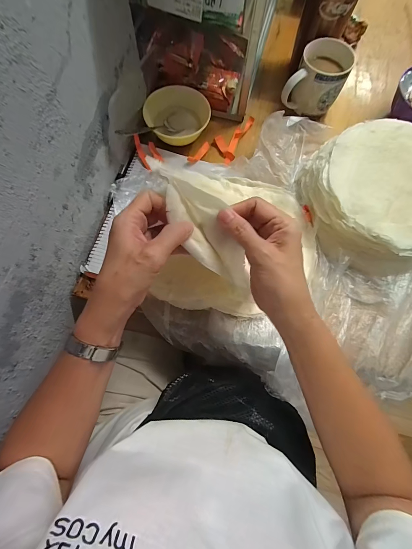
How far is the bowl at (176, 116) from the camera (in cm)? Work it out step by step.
Edges: (142, 115), (211, 115)
Real size ~ 12.4 cm
Size in the image = 211 - 142 = 69 px
Focal length ~ 270 px
Distance = focal length * real size / size in the image = 270 * 12.4 / 69 = 48.5 cm
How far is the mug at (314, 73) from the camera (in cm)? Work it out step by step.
Edges: (340, 39), (299, 115)
Real size ~ 15.7 cm
Size in the image = sqrt((340 - 299)**2 + (115 - 39)**2) = 86 px
Distance = focal length * real size / size in the image = 270 * 15.7 / 86 = 49.3 cm
